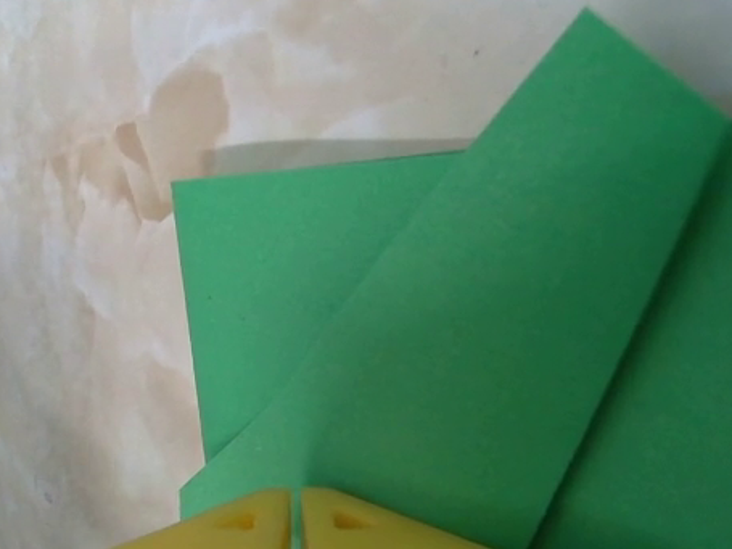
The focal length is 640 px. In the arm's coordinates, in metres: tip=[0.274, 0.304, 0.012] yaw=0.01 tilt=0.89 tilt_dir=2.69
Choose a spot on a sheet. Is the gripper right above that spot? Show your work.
Sheet: pixel (504, 337)
Spot straight below the gripper: (324, 507)
Offset right in the picture ≈ 0.031 m
Offset up in the picture ≈ 0.031 m
Picture right, in the arm's axes = (cos(yaw), sin(yaw)) = (cos(0.01), sin(0.01)) = (1.000, 0.010)
Picture up, in the arm's axes = (-sin(yaw), cos(yaw)) = (-0.010, 1.000)
Move = offset right · picture right + offset up · picture up = 0.031 · (1.000, 0.010) + 0.031 · (-0.010, 1.000) = (0.031, 0.031) m
New position = tip + move = (0.274, 0.304) + (0.031, 0.031) = (0.305, 0.335) m
Length of the move = √(0.031² + 0.031²) = 0.044 m
Lined up (within 0.02 m)? 0.044 ≥ 0.02, so no
